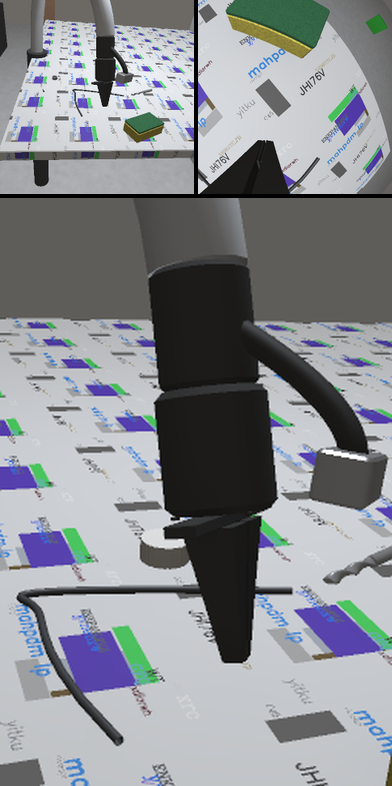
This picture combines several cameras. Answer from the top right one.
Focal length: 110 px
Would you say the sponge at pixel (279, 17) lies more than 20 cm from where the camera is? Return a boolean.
false

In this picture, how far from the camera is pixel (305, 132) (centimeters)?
12.6 cm

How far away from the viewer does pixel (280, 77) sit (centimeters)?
11.7 cm

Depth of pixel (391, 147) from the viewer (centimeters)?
162.3 cm

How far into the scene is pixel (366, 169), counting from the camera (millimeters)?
167 mm

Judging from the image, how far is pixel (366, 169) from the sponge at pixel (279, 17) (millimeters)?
288 mm

